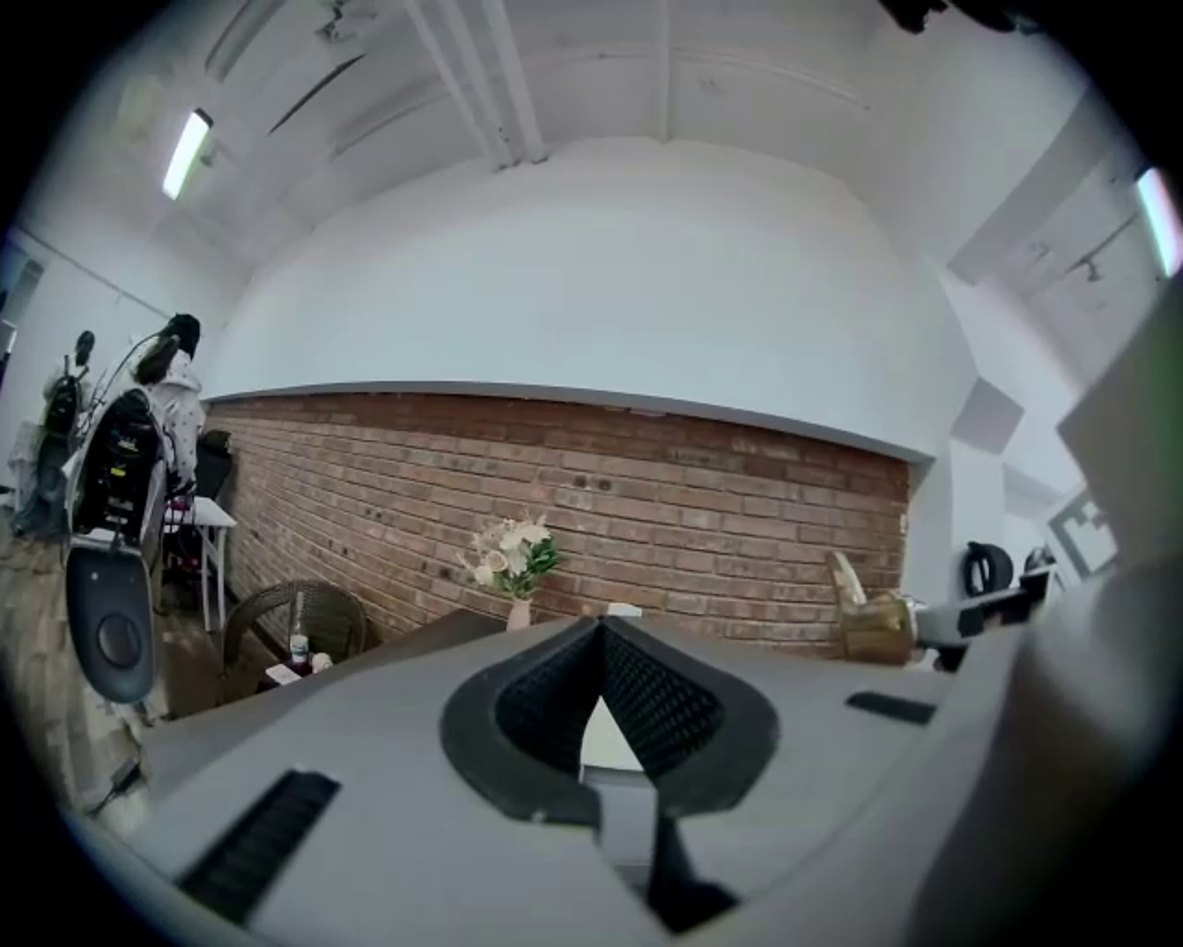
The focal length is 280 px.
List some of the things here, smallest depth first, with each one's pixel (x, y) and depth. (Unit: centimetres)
white flower bouquet: [511, 557]; 54.7 cm
pink vase: [518, 618]; 61.2 cm

